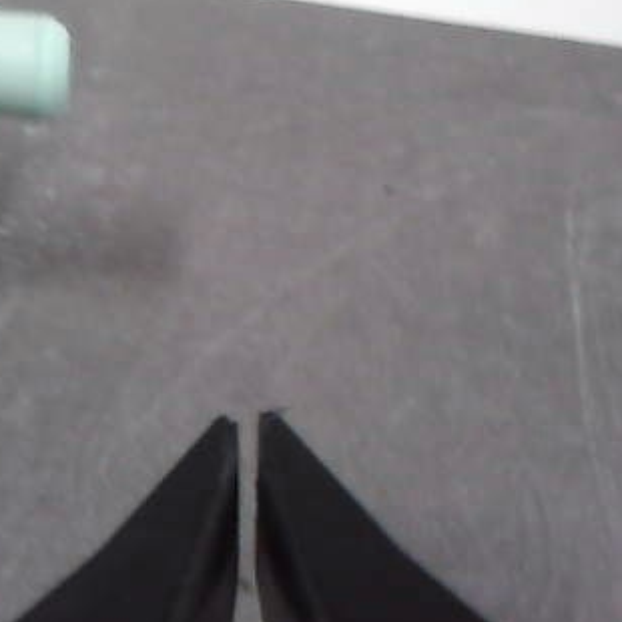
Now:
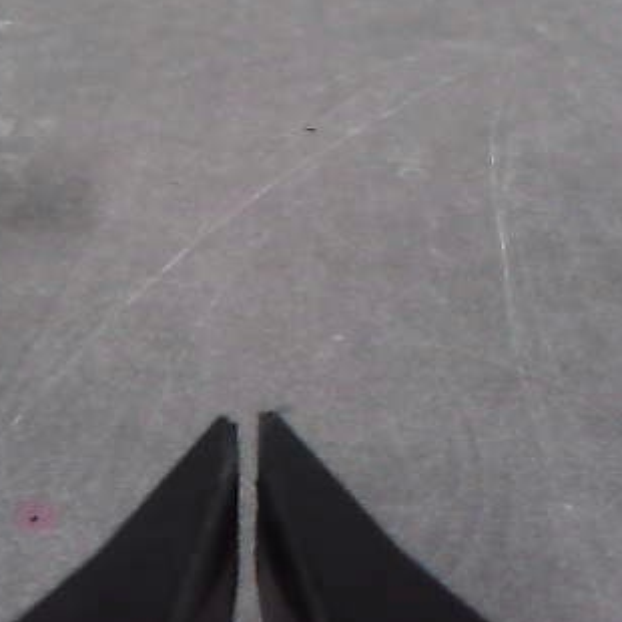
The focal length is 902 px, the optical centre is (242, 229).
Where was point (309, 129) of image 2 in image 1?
[388, 190]
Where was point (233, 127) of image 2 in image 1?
[313, 184]
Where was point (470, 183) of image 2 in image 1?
[545, 253]
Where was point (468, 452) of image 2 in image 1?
[537, 527]
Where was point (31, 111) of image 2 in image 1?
[121, 159]
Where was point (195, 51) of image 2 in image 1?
[278, 107]
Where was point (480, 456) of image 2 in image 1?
[549, 532]
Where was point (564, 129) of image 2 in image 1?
out of view
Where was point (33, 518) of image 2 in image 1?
hidden
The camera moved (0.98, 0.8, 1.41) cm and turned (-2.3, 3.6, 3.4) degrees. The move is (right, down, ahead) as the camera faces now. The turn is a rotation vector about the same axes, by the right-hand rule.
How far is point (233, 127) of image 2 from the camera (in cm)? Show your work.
In image 1: (313, 184)
Lens distortion: small
Without the rotation = (313, 184) rotated by (2.3, -3.6, -3.4) degrees = (252, 145)
Disparity in x = 252 - 233 = 19 px
Pixels from centre = 252 - 242 = 10 px
Depth = (focal length * move right - pixels from centre * move ahead) / disparity = (902 * 0.98 - 10 * 1.41) / 19 = (883.96 - 14.1) / 19 = 869.86 / 19 = 45.8 cm
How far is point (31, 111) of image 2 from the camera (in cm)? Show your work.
In image 1: (121, 159)
Lens distortion: small
Without the rotation = (121, 159) rotated by (2.3, -3.6, -3.4) degrees = (57, 131)
Disparity in x = 57 - 31 = 26 px
Pixels from centre = 57 - 242 = -185 px
Depth = (focal length * move right - pixels from centre * move ahead) / disparity = (902 * 0.98 - (-185) * 1.41) / 26 = (883.96 - (-260.85)) / 26 = 1144.81 / 26 = 44.0 cm
